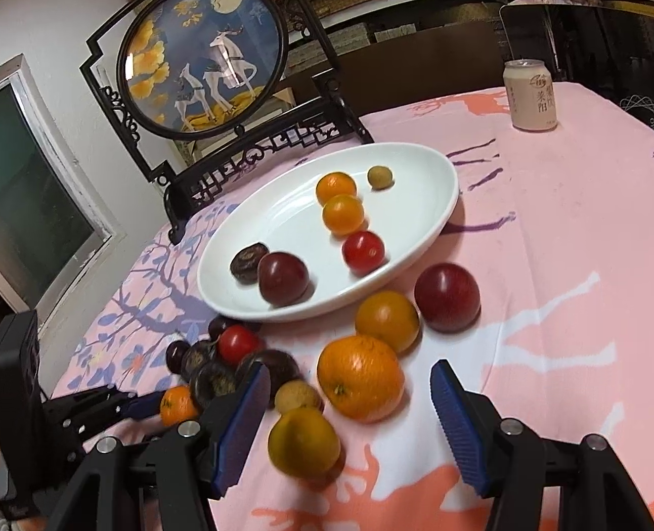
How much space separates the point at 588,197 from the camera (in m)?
0.18

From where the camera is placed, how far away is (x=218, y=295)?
0.26m

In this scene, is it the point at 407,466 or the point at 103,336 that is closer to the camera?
the point at 407,466

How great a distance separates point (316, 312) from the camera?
0.19 metres

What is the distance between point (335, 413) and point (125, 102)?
580mm

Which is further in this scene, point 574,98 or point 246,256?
point 574,98

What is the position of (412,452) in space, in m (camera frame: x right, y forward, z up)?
(0.039, 0.123, -0.088)

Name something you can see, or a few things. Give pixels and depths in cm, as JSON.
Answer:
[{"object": "yellowish orange", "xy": [303, 442], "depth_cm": 12.3}, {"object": "large orange", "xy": [360, 379], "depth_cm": 12.9}]

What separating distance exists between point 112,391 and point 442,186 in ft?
1.04

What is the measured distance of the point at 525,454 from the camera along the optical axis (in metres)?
0.06

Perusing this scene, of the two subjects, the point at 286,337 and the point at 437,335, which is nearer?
the point at 437,335

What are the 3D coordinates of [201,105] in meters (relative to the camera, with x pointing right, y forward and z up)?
(-0.217, 0.451, 0.274)

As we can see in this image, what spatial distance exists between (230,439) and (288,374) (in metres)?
0.09

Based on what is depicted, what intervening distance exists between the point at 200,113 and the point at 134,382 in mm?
427

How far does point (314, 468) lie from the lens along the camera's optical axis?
0.12 metres

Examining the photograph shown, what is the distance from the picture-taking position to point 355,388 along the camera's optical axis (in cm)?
12.9

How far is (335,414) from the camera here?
0.521 feet

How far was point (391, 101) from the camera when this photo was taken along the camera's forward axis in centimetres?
103.7
